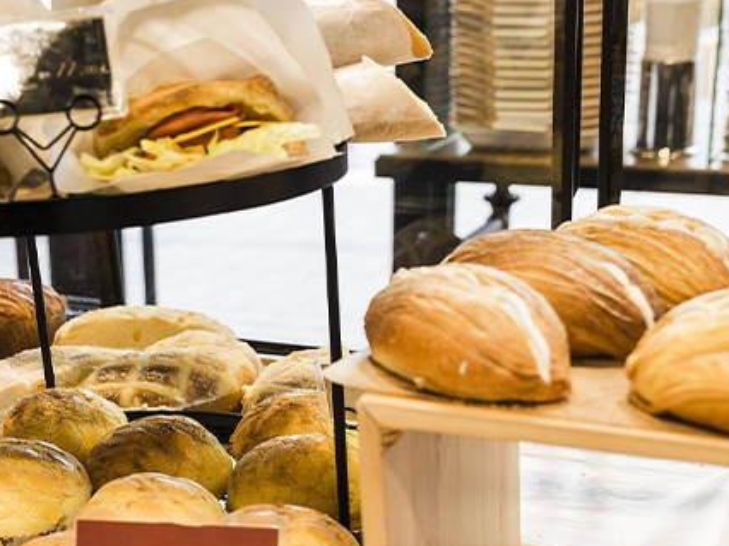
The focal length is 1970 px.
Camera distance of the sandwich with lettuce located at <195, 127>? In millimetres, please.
1051 millimetres
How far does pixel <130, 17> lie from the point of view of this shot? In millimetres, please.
1048 millimetres
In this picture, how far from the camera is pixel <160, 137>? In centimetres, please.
105 centimetres
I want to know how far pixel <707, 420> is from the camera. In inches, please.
36 inches
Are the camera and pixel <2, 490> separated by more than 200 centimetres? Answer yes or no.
no
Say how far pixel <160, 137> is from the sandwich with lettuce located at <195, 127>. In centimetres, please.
2 centimetres
